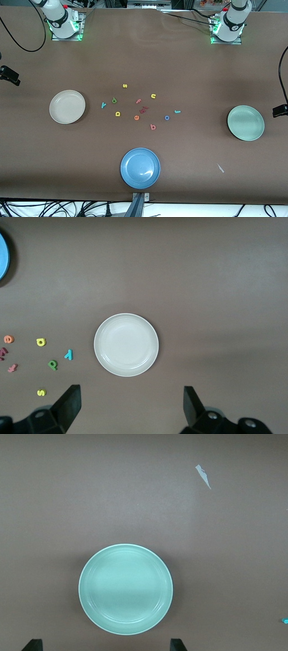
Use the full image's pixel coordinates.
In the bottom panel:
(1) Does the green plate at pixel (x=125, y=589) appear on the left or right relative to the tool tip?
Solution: right
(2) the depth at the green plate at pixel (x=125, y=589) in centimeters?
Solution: 47.7 cm
